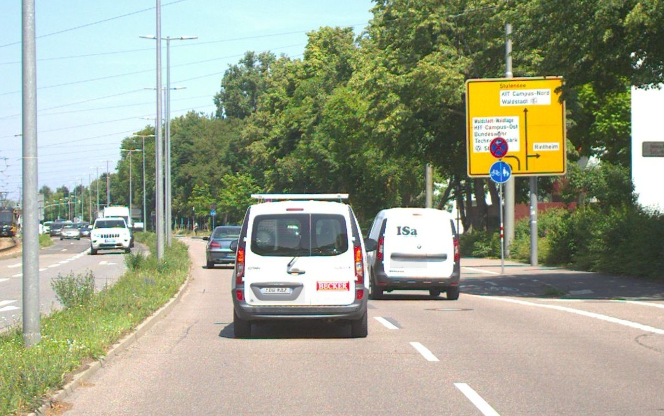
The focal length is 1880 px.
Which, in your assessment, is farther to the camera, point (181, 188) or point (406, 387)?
point (181, 188)

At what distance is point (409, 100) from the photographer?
69746 mm

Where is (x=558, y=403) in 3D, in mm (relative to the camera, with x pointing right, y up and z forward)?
(1880, -1606, 15579)

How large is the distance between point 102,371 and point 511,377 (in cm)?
396

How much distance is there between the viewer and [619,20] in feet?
124

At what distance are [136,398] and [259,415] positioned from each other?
155 cm

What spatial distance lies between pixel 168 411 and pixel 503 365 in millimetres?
5665

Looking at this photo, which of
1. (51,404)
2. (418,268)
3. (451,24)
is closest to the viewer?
(51,404)

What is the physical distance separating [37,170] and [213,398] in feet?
15.2

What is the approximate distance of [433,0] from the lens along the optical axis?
71028mm

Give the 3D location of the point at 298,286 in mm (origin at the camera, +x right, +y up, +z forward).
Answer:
(-414, -961, 23277)

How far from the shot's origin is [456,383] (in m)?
17.4

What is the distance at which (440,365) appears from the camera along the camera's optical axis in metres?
19.5

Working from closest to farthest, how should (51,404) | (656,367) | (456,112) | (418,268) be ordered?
(51,404) → (656,367) → (418,268) → (456,112)

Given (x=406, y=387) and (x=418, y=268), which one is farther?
(x=418, y=268)

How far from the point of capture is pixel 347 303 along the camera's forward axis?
23257 millimetres

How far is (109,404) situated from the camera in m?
15.1

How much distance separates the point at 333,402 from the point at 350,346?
253 inches

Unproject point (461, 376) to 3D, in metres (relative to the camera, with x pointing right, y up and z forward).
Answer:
(1.25, -1.62, 18.16)

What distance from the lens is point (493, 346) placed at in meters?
22.4

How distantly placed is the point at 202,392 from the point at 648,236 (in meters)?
33.4

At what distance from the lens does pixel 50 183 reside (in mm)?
19418

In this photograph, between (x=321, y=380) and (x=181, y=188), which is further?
(x=181, y=188)
